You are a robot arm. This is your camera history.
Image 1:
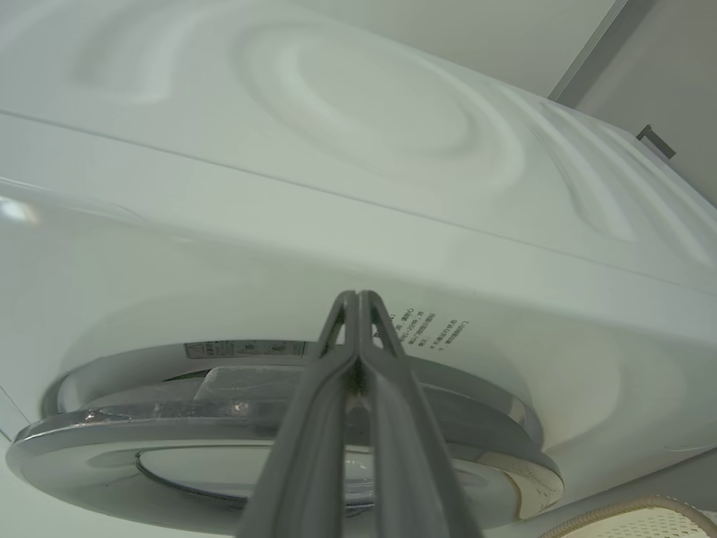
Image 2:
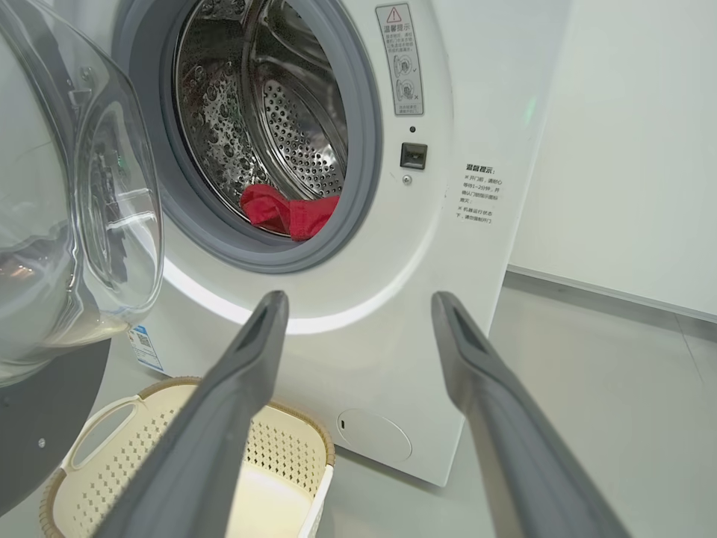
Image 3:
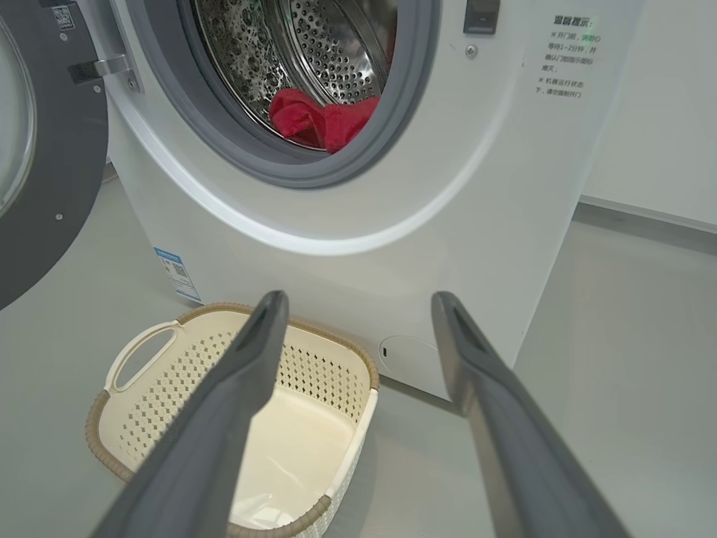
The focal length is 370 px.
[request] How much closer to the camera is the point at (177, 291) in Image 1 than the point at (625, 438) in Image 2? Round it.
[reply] 0.44 m
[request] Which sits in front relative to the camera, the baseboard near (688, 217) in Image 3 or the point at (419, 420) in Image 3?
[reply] the point at (419, 420) in Image 3
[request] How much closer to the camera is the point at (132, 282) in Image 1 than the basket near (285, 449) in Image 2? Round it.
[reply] 0.32 m
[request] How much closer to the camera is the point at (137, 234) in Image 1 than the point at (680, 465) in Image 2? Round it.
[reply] 0.42 m
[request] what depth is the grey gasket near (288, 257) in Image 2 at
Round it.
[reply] 0.41 m
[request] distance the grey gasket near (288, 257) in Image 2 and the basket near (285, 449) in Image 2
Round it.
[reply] 0.26 m
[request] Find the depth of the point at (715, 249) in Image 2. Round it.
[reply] 0.72 m
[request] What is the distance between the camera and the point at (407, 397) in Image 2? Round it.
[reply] 0.42 m
